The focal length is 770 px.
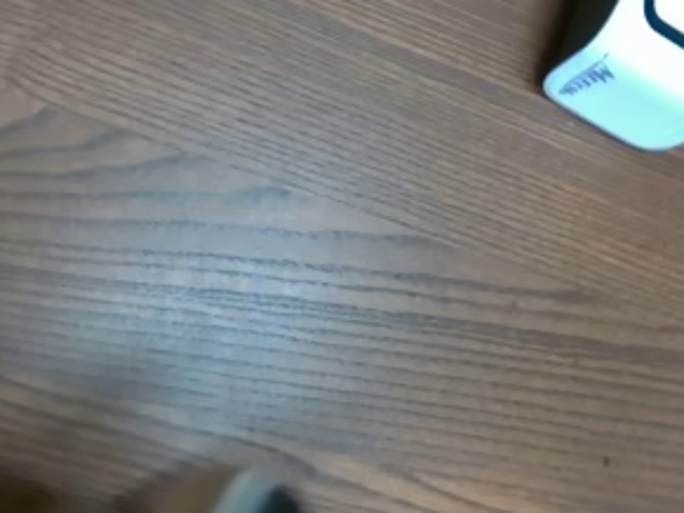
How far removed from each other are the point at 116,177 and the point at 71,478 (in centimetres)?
14.0

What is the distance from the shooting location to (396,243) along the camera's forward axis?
40.1cm

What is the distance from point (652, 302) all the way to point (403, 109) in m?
0.19

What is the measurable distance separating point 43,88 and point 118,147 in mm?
42

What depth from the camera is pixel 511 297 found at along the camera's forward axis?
423 mm

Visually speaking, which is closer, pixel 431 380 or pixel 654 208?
pixel 431 380

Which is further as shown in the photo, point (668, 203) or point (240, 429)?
point (668, 203)

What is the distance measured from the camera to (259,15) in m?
0.39

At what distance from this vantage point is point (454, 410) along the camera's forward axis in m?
0.40

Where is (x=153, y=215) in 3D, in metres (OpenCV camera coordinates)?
(-0.089, -0.019, 0.358)

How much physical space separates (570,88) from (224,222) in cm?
20.1

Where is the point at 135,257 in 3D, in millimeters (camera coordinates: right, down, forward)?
(-97, 1, 353)

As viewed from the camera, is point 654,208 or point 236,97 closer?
point 236,97

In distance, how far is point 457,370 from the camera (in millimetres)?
407

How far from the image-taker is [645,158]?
46.3 centimetres

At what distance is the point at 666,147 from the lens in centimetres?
44.7

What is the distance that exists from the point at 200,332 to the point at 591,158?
244 millimetres

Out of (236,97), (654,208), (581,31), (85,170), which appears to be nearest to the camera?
(85,170)

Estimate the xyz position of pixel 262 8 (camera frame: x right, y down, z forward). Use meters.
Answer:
(-0.040, -0.122, 0.387)

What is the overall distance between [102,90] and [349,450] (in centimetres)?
21.1

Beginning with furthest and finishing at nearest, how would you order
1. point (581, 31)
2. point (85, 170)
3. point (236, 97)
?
point (581, 31) > point (236, 97) > point (85, 170)

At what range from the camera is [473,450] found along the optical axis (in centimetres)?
40.6

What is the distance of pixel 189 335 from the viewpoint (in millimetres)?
359
